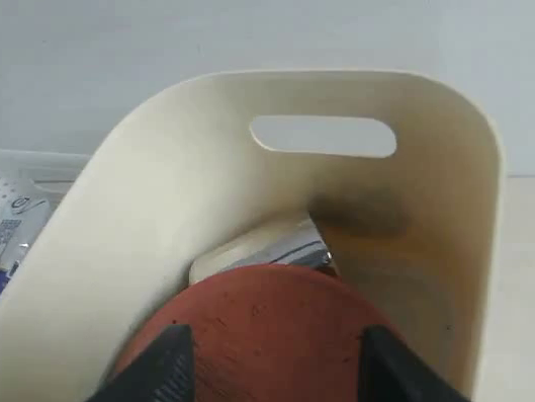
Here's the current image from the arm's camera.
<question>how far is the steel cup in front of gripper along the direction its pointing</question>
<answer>13.3 cm</answer>
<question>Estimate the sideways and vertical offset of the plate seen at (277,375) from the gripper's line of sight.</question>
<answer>right 0.2 cm, then down 6.2 cm</answer>
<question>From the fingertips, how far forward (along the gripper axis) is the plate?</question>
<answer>7.4 cm</answer>
